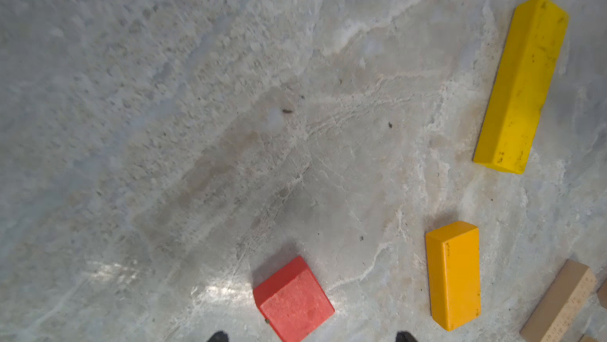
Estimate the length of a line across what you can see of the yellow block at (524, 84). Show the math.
True span ≈ 3.2 cm
Edges: (496, 76), (548, 91)
Apparent span = sqrt((548 - 496)^2 + (91 - 76)^2) = 54 px
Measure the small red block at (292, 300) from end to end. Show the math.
True span ≈ 3.3 cm
Edges: (273, 274), (314, 329)
Apparent span = sqrt((314 - 273)^2 + (329 - 274)^2) = 69 px
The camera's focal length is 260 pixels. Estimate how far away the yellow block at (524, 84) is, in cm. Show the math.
Depth = focal length * true span / apparent span = 260 * 3.2 / 54 = 15.4 cm
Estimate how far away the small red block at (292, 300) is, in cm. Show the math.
Depth = focal length * true span / apparent span = 260 * 3.3 / 69 = 12.4 cm
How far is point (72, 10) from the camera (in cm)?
9.3
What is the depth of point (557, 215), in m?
0.21
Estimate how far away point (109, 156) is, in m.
0.10
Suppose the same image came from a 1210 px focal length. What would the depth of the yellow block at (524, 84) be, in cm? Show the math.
Depth = focal length * true span / apparent span = 1210 * 3.2 / 54 = 71.7 cm
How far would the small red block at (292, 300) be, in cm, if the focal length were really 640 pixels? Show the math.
Depth = focal length * true span / apparent span = 640 * 3.3 / 69 = 30.6 cm
